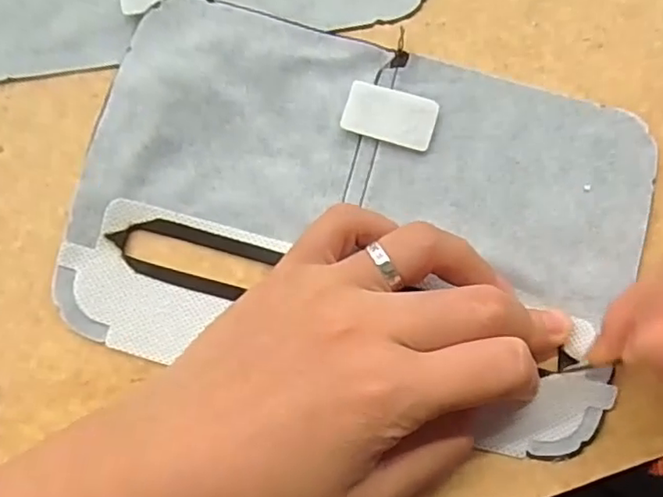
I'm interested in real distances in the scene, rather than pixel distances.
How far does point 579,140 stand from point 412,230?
7.8cm

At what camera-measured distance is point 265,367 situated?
0.181 metres

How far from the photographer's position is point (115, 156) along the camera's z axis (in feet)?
0.757

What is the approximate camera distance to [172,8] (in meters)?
0.237

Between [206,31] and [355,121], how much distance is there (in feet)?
0.210

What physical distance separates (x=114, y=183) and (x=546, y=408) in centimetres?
17.1

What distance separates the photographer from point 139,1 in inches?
9.39

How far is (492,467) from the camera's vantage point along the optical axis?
0.669ft

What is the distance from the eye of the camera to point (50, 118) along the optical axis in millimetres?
240

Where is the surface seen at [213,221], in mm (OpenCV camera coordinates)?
(-41, -10, 228)

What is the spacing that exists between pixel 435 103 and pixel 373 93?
0.074ft

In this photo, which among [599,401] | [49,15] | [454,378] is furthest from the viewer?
[49,15]

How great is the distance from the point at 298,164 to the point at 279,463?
0.107 m

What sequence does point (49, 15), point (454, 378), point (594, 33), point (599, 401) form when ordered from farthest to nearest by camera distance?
point (49, 15) → point (594, 33) → point (599, 401) → point (454, 378)

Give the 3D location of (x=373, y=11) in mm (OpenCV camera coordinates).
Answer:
(17, -89, 233)

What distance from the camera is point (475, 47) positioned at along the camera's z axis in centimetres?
22.7

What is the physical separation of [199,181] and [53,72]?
0.222 ft

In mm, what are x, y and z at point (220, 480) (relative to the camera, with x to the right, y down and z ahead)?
(-29, 62, 169)

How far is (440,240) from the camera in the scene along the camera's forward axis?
0.609ft

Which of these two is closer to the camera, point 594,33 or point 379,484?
point 379,484

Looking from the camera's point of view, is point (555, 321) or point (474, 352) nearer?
point (474, 352)

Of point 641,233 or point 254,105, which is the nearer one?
point 641,233

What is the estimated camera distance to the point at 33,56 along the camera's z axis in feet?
0.801
